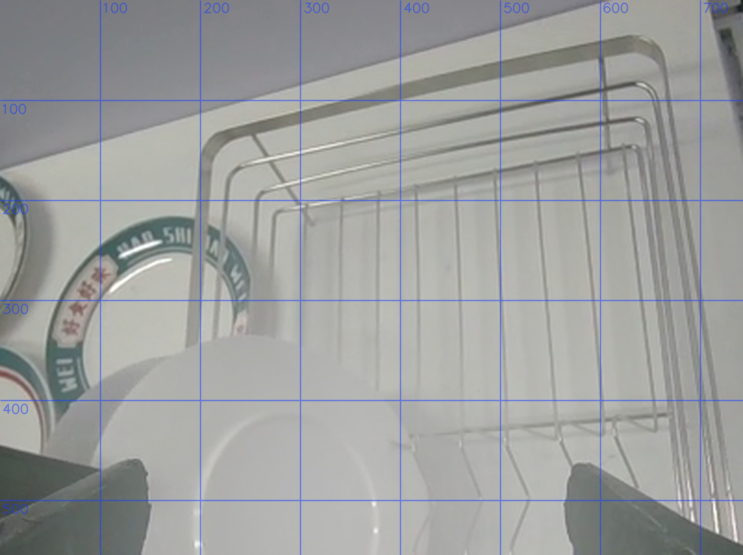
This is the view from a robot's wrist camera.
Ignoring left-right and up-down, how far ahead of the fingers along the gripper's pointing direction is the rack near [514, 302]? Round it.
approximately 12 in
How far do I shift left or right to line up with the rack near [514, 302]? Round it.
4 in right
